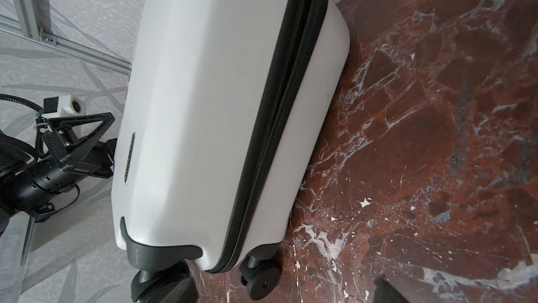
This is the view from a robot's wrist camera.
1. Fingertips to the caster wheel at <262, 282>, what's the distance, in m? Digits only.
0.268
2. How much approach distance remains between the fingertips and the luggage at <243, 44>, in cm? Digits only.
13.6
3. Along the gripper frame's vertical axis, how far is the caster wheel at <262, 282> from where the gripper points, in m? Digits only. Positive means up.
-0.212
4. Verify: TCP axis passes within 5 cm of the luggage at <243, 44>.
No.
